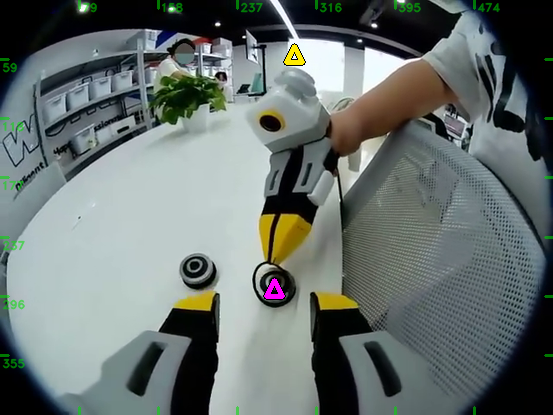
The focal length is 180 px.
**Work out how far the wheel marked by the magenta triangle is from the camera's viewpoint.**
Approx. 17.6cm

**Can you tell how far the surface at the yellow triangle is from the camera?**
Approx. 371.7cm

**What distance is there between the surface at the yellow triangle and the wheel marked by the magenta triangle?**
Approx. 568.7cm

